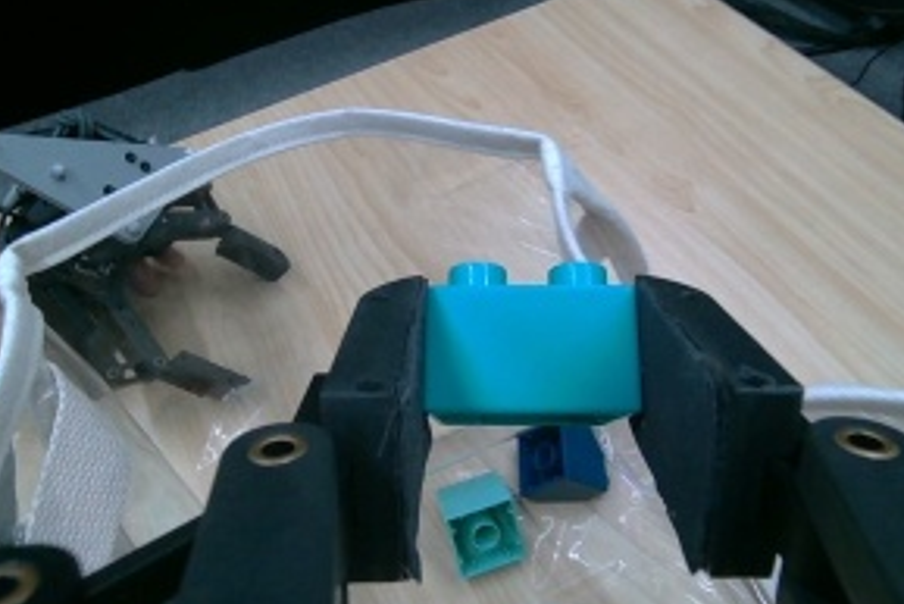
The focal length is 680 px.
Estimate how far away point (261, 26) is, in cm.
144.2
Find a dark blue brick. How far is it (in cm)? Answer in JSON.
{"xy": [561, 461], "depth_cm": 31.7}
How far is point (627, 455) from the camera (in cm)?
34.2
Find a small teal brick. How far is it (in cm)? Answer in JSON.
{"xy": [483, 521], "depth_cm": 30.5}
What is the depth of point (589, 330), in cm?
9.1
